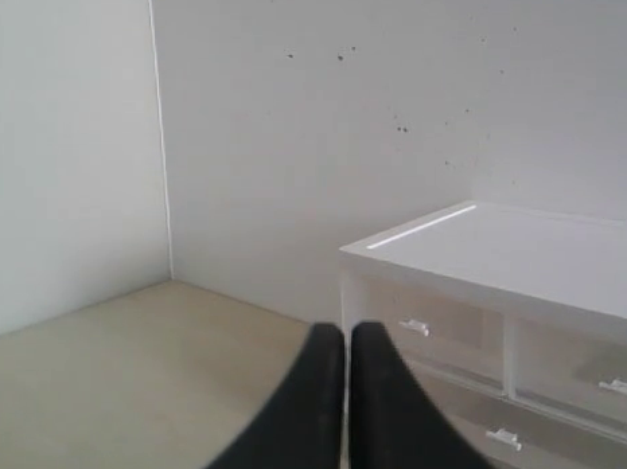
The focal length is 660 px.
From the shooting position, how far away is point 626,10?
0.604 m

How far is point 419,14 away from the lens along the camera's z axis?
748 millimetres

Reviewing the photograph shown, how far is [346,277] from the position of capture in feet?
2.074

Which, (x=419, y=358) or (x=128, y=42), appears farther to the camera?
(x=128, y=42)

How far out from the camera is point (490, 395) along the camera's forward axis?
554 millimetres

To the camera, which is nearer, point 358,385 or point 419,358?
point 358,385

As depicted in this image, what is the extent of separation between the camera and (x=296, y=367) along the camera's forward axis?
0.320 ft

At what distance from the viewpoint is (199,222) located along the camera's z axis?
111.6 cm

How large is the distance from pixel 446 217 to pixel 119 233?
591mm

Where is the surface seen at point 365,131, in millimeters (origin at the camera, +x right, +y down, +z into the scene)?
(66, -133, 839)

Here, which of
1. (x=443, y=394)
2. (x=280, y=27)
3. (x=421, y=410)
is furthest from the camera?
(x=280, y=27)

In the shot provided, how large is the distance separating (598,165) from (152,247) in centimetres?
75.5

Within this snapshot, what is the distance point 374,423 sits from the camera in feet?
0.277

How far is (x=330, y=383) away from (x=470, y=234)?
0.589 metres

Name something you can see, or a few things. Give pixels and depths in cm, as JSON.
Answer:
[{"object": "drawer", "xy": [575, 453], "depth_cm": 51.8}]

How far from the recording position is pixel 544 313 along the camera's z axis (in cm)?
49.0

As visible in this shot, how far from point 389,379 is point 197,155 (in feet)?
3.318

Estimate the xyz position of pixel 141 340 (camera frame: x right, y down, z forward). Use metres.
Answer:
(-0.234, 0.145, 0.945)
